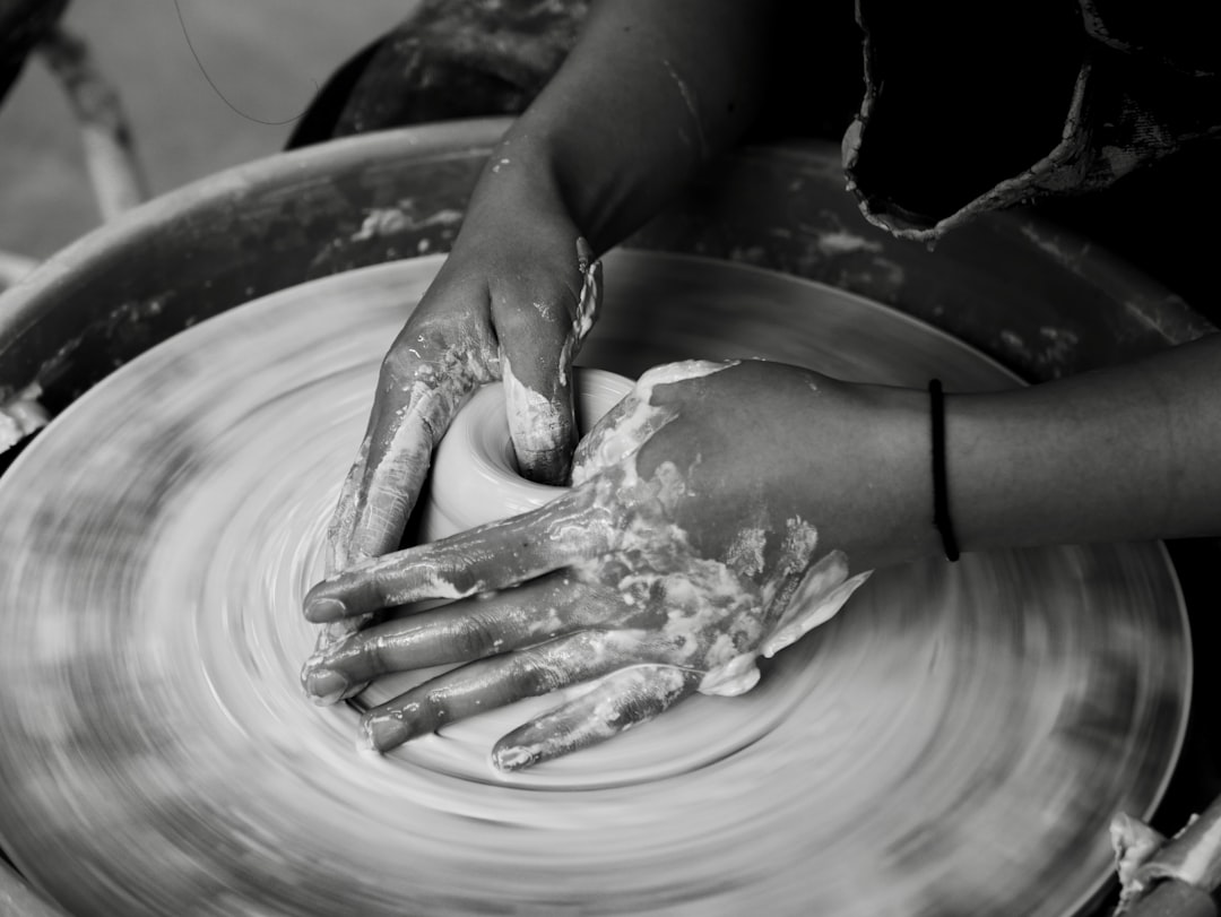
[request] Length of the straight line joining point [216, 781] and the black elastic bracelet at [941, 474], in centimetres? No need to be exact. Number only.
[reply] 23
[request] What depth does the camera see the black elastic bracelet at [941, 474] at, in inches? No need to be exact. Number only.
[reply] 22
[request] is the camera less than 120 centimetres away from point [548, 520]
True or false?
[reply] True
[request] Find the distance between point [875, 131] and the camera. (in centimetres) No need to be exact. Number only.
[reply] 62
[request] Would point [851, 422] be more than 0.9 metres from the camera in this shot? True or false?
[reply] False
